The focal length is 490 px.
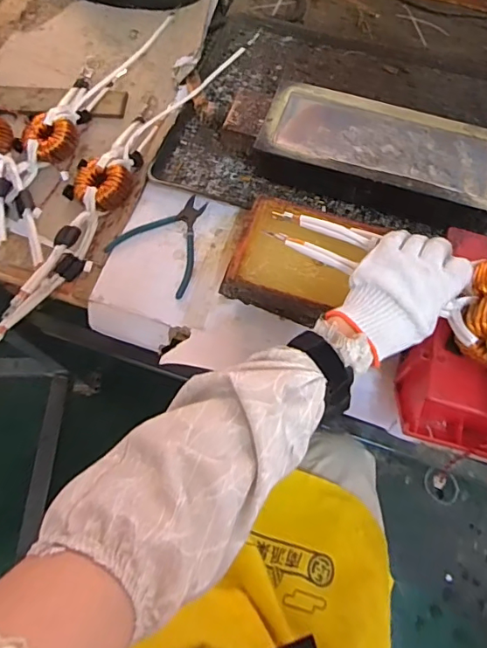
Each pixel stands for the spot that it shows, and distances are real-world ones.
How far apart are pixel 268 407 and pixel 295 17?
2.672 ft

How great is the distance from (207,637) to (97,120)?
2.323 feet

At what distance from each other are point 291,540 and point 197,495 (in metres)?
0.311

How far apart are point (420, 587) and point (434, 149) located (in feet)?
3.726

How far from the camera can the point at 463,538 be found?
134.7 centimetres

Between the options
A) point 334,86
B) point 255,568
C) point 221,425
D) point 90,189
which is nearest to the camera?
point 221,425

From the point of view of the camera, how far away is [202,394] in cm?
40.4

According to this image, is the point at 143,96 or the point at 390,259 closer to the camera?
the point at 390,259

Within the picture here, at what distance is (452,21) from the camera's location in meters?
0.829

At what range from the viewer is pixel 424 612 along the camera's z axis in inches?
52.06

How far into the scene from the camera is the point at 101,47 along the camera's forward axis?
2.762ft

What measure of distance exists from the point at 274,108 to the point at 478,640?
1326 mm

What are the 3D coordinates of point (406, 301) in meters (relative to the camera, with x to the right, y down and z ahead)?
(0.146, -0.024, 0.421)

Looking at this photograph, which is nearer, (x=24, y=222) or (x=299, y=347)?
(x=299, y=347)

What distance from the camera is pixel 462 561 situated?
1340mm

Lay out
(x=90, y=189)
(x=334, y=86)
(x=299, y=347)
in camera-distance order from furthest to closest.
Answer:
(x=334, y=86) > (x=90, y=189) > (x=299, y=347)

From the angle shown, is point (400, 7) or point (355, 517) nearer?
point (355, 517)

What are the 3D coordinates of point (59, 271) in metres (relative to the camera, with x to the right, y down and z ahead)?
(-0.251, -0.085, 0.704)

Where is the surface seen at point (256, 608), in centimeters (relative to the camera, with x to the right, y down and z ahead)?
(2.0, 27.6, 57.7)

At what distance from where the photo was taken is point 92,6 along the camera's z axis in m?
0.881

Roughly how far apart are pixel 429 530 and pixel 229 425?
46.62 inches

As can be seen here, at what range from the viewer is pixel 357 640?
561 mm

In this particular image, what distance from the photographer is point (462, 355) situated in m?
0.489
